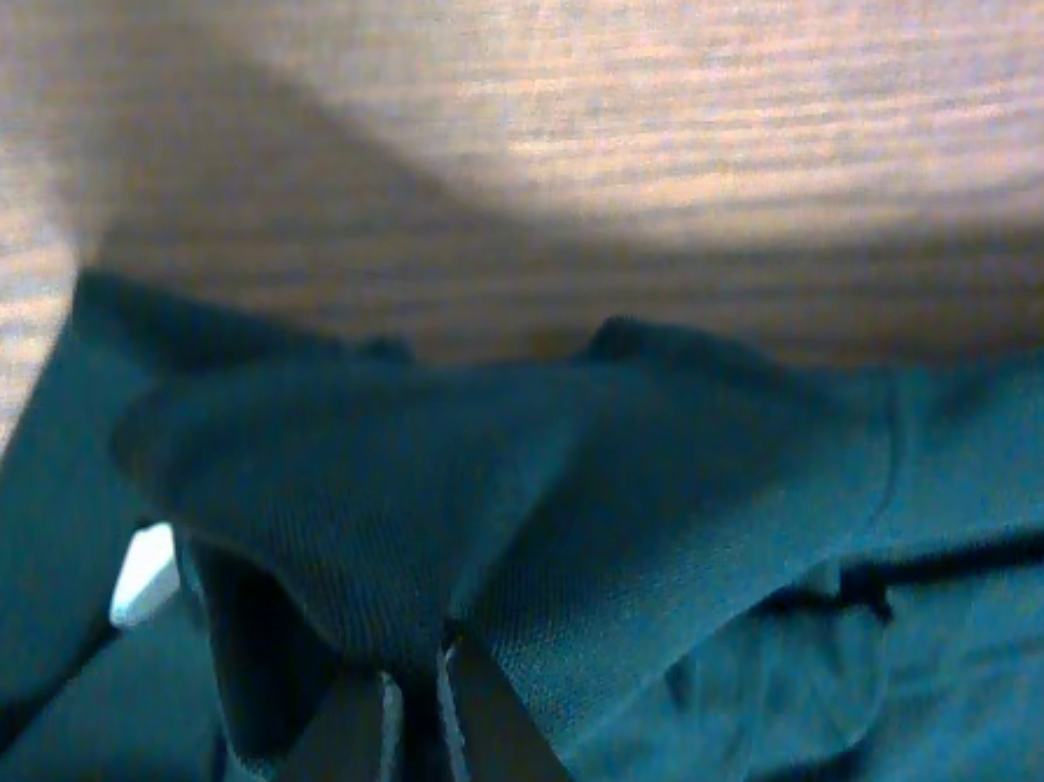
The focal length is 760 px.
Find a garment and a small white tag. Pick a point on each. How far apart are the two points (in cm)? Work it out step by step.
Garment: pixel (933, 617), depth ≈ 24.8 cm
Small white tag: pixel (148, 582), depth ≈ 20.1 cm
Gap in the image plane ≈ 24.2 cm
Depth gap = 24.8 - 20.1 = 4.7 cm
Distance = sqrt(gap in the image plane^2 + depth gap^2) = sqrt(24.2^2 + 4.7^2) = 24.7 cm
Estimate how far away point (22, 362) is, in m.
0.20
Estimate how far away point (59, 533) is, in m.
0.20
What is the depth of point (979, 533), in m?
0.25
